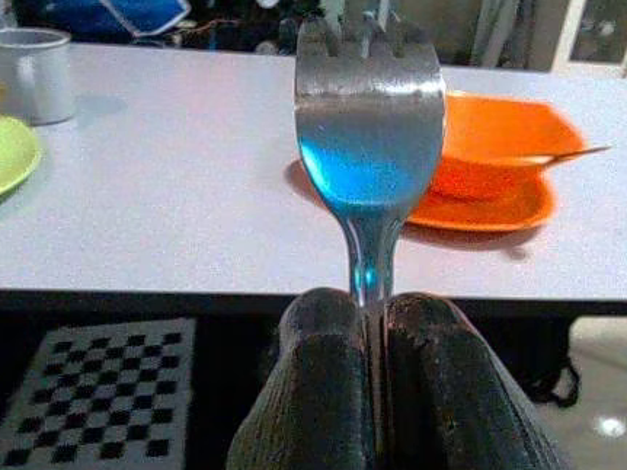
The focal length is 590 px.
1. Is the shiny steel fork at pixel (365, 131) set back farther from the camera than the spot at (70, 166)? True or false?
false
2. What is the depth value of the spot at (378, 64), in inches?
Depth: 4.9 in.
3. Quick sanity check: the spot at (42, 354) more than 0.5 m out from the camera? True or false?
true
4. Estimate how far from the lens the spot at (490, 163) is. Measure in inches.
The spot at (490, 163) sits about 16.8 in away.
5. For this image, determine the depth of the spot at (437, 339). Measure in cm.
The spot at (437, 339) sits about 7.5 cm away.
